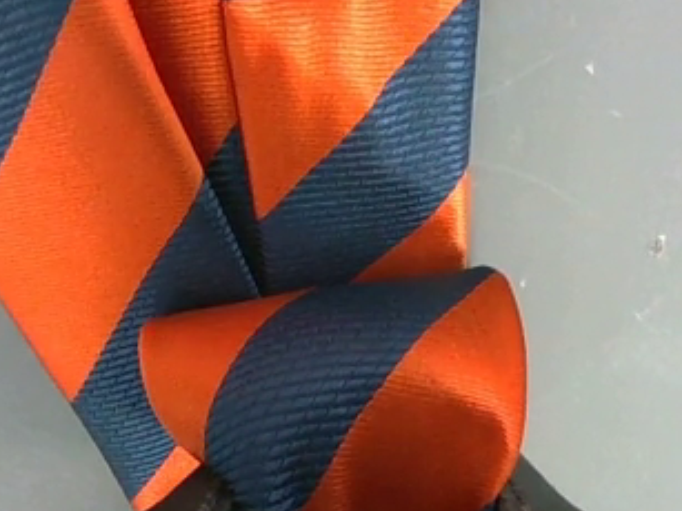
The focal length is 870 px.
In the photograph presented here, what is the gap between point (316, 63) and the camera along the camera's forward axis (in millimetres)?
109

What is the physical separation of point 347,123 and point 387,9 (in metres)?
0.015

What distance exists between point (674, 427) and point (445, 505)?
7.2 centimetres

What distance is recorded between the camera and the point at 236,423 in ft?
0.367

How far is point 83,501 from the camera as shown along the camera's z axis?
15.5 centimetres

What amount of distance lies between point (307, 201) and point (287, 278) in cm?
1.3

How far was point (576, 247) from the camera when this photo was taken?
13.7 centimetres

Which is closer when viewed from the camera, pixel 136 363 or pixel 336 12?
pixel 336 12

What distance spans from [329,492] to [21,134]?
58 mm

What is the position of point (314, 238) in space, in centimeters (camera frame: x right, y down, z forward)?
(-0.4, -0.2, 12.4)

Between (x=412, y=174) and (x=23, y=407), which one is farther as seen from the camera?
(x=23, y=407)

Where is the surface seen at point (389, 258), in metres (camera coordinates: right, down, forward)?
(0.007, 0.001, 0.129)

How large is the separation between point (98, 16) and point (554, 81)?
0.198 feet

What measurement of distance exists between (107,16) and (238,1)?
0.050ft

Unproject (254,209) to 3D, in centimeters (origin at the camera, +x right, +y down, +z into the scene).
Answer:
(-1.2, -0.6, 12.2)

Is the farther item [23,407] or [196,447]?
[23,407]

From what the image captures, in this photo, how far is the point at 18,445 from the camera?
145 millimetres

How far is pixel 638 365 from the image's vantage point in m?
0.154

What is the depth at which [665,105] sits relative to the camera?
126 millimetres

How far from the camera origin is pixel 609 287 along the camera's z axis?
143 millimetres

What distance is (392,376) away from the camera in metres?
0.109
